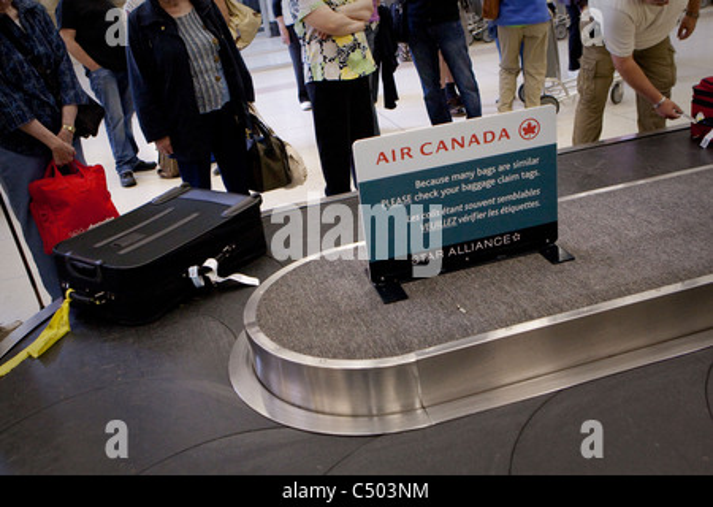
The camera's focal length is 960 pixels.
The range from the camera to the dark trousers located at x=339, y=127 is 4.43 m.
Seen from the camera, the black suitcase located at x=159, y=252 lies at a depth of 3.18 m.
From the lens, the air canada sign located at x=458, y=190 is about 2.90 m away.
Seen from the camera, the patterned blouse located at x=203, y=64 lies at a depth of 4.07 m.
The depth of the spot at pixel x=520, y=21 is 5.81 m.
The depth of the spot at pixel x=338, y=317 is 2.86 m.
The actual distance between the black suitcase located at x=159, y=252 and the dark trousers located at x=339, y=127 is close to 1.50 m.
